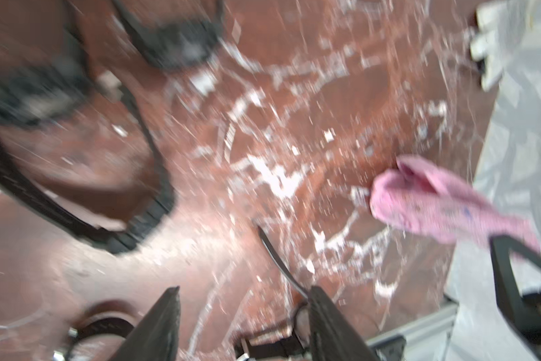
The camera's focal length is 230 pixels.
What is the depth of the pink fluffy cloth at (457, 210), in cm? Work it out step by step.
Real size ≈ 7.2 cm
Opposite edges: (447, 243), (467, 183)
Size in the image = √((467 - 447)² + (243 - 183)²) = 63 px
Distance = focal length · real size / size in the image = 230 · 7.2 / 63 = 26.3 cm
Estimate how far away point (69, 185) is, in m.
0.17
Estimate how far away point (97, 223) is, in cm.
18.2
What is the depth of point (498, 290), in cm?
23.1
